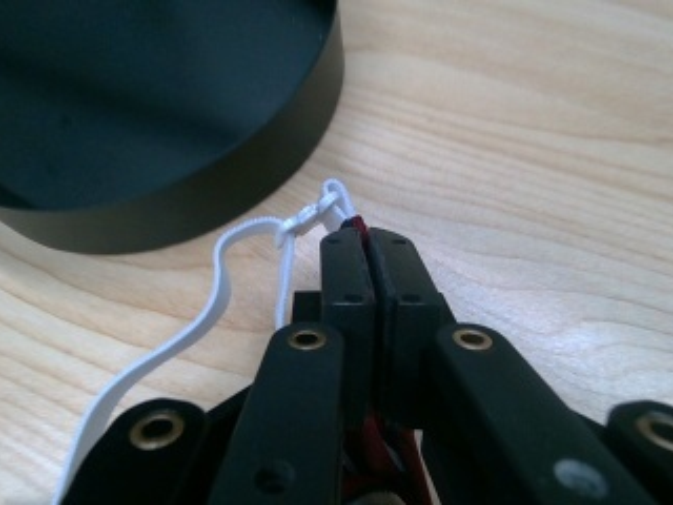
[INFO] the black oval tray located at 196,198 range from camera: 0.130 m
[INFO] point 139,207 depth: 0.124 m
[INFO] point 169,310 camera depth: 0.138 m
